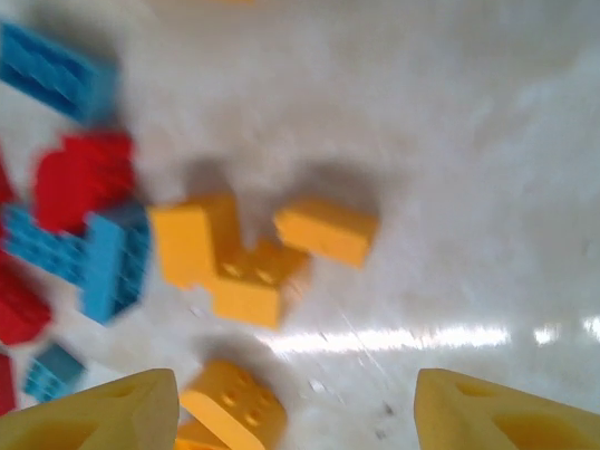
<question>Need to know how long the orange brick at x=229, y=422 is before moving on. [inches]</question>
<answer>Best guess, 2.2 inches.</answer>
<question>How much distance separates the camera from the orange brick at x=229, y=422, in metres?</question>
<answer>Its depth is about 0.232 metres.</answer>
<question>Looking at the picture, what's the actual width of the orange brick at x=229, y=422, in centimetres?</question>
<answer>Probably around 3.7 centimetres.</answer>
